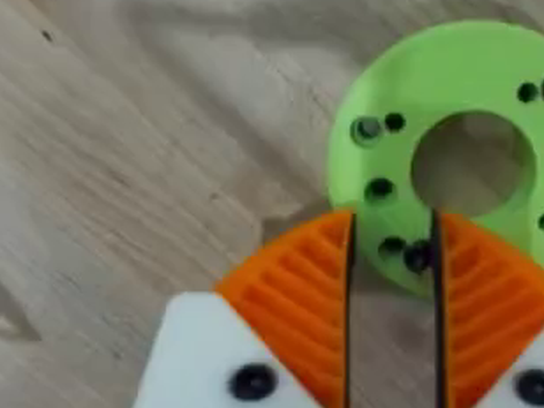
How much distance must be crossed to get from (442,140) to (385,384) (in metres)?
0.091

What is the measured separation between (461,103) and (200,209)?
96 millimetres

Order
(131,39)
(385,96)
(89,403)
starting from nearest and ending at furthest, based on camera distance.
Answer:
(385,96) < (131,39) < (89,403)

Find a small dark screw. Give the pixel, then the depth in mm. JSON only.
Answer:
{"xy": [417, 253], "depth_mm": 206}

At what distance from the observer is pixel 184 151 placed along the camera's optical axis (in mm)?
230

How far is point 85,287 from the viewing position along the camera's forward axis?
0.799 feet

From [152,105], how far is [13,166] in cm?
5.3

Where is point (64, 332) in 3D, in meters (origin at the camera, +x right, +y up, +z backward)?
(-0.073, -0.047, -0.248)

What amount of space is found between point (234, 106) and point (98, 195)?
2.24 inches

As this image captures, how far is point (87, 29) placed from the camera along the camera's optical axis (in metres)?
0.228

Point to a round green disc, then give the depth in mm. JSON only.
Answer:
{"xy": [476, 156], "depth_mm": 211}

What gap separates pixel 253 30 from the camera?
219mm

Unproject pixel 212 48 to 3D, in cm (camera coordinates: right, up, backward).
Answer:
(-1.9, 5.1, -22.2)

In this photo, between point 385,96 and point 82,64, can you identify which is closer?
point 385,96

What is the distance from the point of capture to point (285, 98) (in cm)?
22.1

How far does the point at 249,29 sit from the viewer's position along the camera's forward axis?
21.9 cm

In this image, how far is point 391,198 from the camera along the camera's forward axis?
21.2 cm

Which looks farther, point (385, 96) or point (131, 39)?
point (131, 39)

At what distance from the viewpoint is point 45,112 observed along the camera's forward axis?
23.5 centimetres
